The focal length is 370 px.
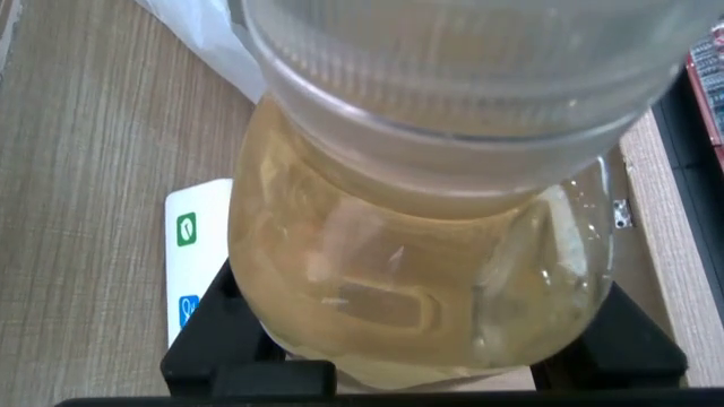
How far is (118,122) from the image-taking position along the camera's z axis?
0.694 feet

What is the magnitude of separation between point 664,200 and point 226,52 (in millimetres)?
317

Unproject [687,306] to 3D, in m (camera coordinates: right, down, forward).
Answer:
(0.221, 0.072, 0.249)

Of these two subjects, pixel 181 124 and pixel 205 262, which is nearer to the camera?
pixel 205 262

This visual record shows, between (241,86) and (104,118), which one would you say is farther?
(241,86)

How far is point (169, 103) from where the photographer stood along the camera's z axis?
24.0cm

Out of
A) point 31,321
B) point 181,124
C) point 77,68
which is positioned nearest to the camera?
point 31,321

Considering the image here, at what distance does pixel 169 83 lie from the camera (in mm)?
243

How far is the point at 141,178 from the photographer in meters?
0.22

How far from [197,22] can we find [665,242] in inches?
13.50

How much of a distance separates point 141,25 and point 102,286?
0.16 metres

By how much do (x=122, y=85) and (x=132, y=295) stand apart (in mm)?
123

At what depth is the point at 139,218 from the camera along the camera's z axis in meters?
0.21

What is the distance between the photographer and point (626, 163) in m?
0.28

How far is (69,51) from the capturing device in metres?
0.20

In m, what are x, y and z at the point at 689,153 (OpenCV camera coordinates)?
(1.149, -0.169, 1.286)

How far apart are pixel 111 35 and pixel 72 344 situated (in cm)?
17.3

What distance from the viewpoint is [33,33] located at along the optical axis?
0.613 ft

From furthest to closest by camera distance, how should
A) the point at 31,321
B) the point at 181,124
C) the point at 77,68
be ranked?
the point at 181,124 → the point at 77,68 → the point at 31,321

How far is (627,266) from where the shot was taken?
0.939 feet

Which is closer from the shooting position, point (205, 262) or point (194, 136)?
point (205, 262)

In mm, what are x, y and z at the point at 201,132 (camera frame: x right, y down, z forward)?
(-110, -48, 257)

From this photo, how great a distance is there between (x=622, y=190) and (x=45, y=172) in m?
0.37
